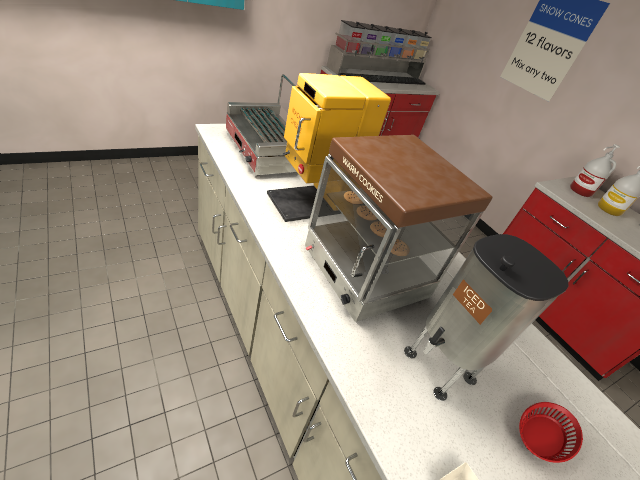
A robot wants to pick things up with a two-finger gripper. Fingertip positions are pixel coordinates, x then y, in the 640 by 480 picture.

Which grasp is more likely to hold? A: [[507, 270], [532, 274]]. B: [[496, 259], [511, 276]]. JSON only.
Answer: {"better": "B", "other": "finger_hits_object"}

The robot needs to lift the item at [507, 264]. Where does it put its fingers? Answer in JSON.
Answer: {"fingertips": [[493, 261], [513, 273]]}

